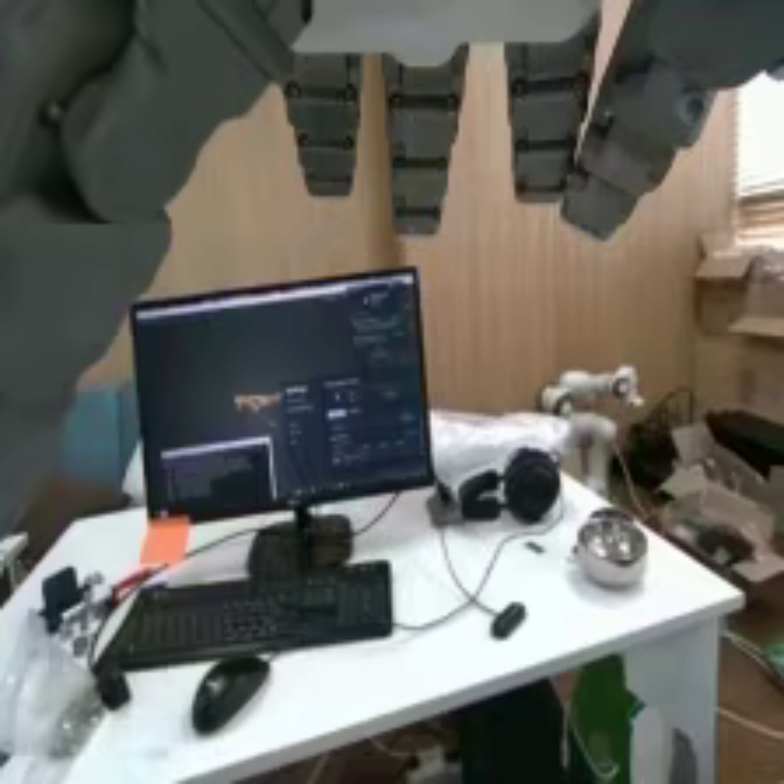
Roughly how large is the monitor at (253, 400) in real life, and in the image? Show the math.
True span ~ 53.5 cm
Edges: (141, 414), (426, 380)
Span in pixels = sqrt((426 - 141)**2 + (414 - 380)**2) = 287 px
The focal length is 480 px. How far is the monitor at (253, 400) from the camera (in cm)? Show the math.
Depth = focal length * true span / span in pixels = 480 * 53.5 / 287 = 89.5 cm
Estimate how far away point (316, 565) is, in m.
0.87
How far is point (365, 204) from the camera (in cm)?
254.7
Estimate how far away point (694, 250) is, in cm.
312.4
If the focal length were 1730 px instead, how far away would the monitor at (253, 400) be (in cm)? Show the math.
Depth = focal length * true span / span in pixels = 1730 * 53.5 / 287 = 322.5 cm
